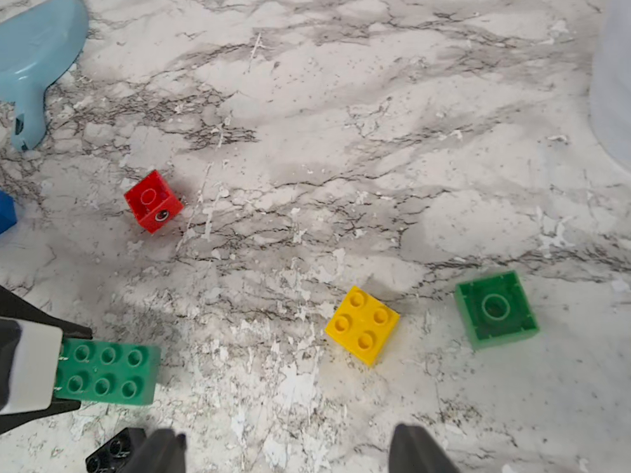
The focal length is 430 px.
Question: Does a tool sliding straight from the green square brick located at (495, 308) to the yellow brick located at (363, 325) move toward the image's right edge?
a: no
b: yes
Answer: a

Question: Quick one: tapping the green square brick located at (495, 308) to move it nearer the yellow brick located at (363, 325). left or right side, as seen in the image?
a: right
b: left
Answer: a

